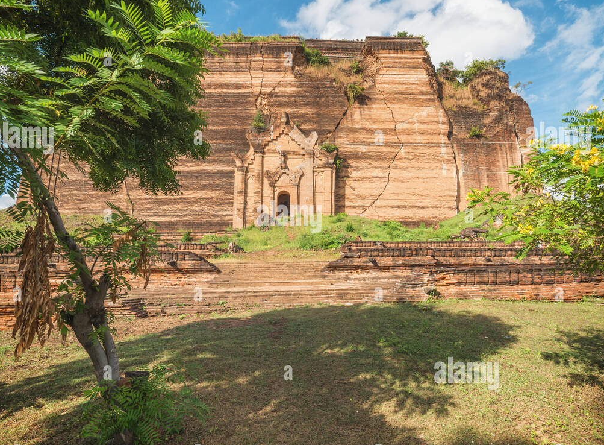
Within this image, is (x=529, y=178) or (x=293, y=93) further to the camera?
(x=293, y=93)

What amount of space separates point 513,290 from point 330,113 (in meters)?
22.0

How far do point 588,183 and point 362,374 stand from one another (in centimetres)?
372

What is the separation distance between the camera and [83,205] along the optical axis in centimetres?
2544

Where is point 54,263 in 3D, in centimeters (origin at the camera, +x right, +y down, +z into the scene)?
(-840, 141, 1073)

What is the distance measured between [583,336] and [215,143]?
2573 centimetres

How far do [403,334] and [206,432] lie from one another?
4.18 meters

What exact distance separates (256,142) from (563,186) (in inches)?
905

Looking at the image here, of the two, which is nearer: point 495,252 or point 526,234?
point 526,234

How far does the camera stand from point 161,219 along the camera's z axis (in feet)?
84.4

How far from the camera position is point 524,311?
818 centimetres

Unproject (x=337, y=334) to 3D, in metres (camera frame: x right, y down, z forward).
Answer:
(0.72, 2.31, 6.62)

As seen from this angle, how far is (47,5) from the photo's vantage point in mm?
3599

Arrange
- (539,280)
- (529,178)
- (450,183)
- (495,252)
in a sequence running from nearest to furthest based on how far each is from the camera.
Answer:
(529,178)
(539,280)
(495,252)
(450,183)

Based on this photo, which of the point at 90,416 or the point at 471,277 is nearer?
the point at 90,416

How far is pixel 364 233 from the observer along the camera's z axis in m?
21.2

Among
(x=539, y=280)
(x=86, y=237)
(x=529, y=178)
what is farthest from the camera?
(x=539, y=280)

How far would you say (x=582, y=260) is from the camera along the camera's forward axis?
5313 mm

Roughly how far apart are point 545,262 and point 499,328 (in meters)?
6.85

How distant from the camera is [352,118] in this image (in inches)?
1128

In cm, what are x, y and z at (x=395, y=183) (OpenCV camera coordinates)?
(770, -315, 2802)

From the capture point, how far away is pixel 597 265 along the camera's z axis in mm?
4911

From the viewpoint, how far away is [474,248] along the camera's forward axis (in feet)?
45.3
